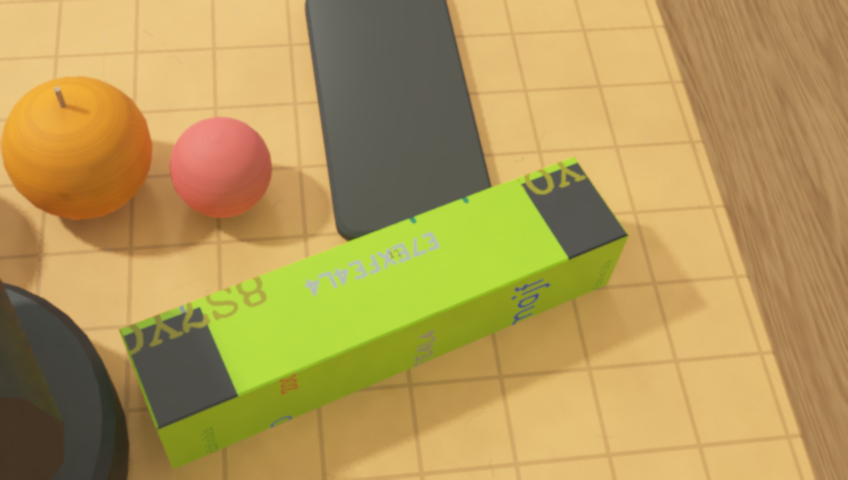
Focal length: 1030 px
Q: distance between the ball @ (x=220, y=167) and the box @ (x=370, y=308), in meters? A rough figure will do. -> 0.09 m.
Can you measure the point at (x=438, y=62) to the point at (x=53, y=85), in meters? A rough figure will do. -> 0.18 m.
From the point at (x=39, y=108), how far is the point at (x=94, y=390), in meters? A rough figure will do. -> 0.12 m.
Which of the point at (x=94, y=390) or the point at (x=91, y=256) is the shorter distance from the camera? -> The point at (x=94, y=390).
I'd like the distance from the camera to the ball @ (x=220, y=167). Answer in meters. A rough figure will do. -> 0.42 m.
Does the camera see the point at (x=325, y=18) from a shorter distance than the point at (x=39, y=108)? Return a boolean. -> False
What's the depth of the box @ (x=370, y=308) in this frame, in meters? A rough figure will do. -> 0.38 m.
